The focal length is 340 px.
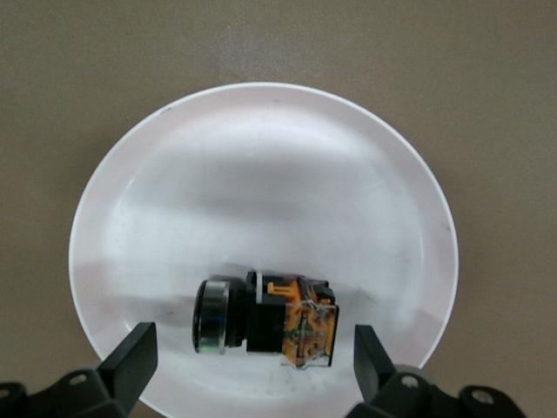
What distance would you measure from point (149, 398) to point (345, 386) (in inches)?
4.21

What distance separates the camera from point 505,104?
0.160 m

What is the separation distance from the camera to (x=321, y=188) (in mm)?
168

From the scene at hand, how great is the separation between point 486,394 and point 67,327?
0.660 feet

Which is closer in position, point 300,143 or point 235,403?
point 300,143

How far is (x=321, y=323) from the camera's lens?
156 mm

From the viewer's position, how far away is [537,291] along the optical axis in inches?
7.21

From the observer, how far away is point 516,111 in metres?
0.161

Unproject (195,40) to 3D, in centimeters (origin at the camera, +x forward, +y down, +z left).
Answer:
(15.3, -7.8, 3.9)

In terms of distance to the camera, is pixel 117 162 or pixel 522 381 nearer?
pixel 117 162

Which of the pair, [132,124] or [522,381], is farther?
[522,381]

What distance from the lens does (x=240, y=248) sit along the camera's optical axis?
175 millimetres

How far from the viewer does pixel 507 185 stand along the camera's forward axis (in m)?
0.170

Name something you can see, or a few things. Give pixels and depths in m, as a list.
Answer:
- pale pink plate (260, 192): 0.168 m
- orange switch (269, 323): 0.153 m

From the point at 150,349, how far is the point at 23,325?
0.325 feet

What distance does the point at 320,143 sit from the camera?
0.529 feet

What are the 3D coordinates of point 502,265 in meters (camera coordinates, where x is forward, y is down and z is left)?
(0.180, 0.029, -0.119)

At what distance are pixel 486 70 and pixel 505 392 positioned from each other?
0.597 ft
